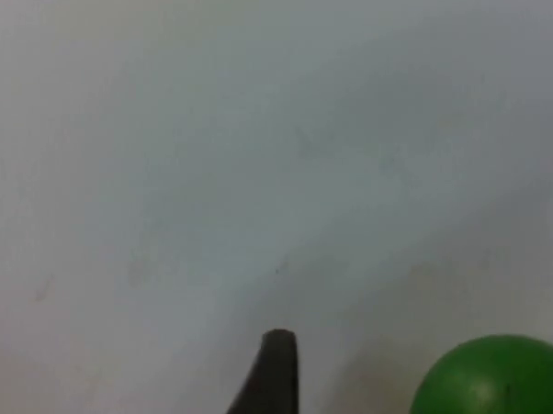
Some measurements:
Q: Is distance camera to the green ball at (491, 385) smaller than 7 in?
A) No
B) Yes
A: B) Yes
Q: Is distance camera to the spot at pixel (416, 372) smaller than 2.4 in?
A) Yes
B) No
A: B) No
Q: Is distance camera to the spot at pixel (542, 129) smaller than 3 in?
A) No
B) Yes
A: A) No
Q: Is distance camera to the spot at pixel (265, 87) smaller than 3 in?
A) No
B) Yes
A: A) No
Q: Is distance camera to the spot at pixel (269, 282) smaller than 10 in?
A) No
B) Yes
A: B) Yes
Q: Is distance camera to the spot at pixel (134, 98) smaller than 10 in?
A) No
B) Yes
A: B) Yes
